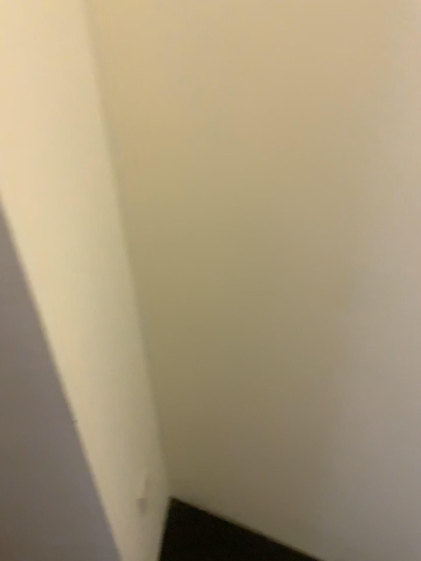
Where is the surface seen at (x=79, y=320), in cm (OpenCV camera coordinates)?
(-20, 7, 70)

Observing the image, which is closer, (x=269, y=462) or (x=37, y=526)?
(x=37, y=526)

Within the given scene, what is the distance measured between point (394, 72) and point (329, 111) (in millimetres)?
97

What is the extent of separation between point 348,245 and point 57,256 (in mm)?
457

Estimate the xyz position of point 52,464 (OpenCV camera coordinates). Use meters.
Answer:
(-0.27, 0.32, 0.79)

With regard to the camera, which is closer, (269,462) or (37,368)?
(37,368)

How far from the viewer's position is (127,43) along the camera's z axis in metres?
0.75

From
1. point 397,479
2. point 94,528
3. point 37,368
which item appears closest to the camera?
point 37,368

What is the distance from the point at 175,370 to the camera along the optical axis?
115cm

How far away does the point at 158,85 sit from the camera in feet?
2.49

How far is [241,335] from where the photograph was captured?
0.99m

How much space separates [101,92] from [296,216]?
0.40m

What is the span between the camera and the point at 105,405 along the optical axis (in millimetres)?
877

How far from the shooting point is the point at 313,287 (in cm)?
84

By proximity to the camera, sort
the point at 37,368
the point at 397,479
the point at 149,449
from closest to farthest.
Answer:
the point at 37,368 < the point at 397,479 < the point at 149,449

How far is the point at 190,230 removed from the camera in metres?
0.89

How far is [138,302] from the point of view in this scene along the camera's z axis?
1.07 m

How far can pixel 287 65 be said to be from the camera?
651mm

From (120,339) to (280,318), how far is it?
334mm

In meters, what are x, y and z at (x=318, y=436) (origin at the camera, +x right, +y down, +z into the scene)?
(0.25, 0.37, 1.05)

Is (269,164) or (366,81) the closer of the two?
(366,81)

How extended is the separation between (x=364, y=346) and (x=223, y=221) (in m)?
0.35

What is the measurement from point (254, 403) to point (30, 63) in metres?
0.83
